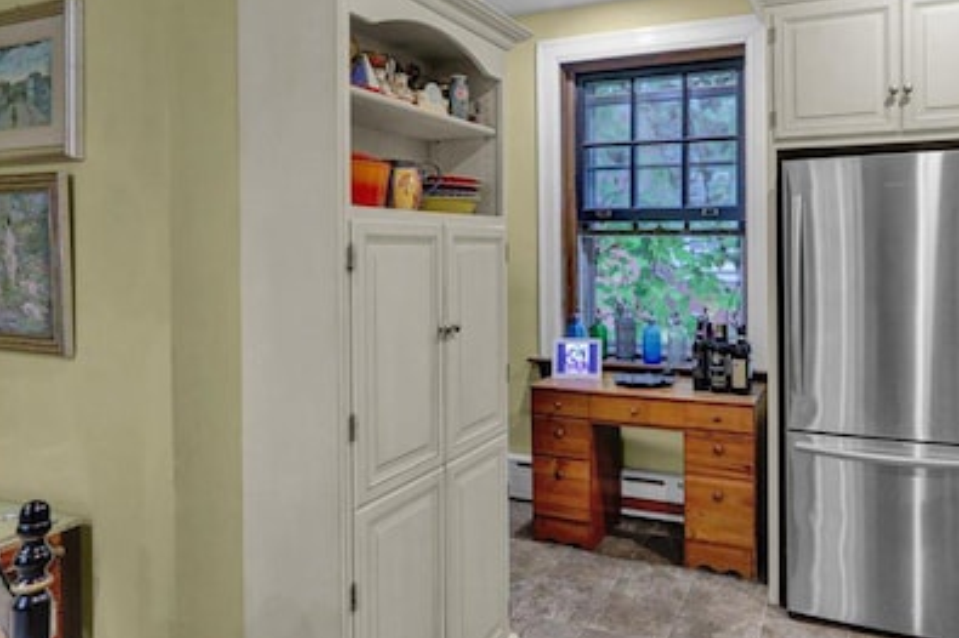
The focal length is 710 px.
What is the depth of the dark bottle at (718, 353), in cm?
333.6
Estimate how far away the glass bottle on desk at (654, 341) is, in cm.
378.1
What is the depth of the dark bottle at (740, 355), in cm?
330.1
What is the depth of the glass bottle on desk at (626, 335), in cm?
391.6
